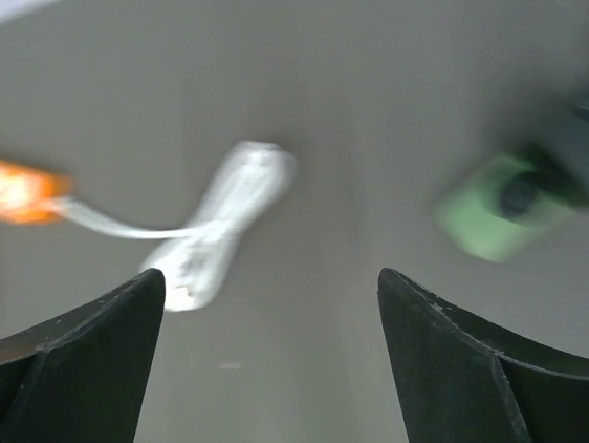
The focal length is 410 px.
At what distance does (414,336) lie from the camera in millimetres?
112

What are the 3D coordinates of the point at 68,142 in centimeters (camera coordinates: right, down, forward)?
(-23.4, -8.2, 41.4)

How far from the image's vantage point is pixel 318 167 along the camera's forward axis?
0.344 m

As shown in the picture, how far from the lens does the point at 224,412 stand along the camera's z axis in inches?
14.56

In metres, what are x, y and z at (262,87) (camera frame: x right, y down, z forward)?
(-0.028, -0.116, 0.357)

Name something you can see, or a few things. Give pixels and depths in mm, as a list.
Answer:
- dark plug (519, 191): 277 mm

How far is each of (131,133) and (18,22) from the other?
19.8cm

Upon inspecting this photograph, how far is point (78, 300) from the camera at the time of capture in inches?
16.25

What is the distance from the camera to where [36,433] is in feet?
0.223

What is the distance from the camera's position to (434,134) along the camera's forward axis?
0.319 metres

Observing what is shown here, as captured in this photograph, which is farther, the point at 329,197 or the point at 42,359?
the point at 329,197

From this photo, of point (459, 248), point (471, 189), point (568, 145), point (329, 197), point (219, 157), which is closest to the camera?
point (568, 145)

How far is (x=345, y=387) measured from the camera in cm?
34.0

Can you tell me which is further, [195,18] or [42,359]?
[195,18]

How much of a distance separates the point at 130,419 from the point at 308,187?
10.04 inches

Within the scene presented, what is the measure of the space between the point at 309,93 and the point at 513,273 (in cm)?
21.1

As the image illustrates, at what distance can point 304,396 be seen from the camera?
1.147 ft

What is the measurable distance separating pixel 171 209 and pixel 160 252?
42 mm
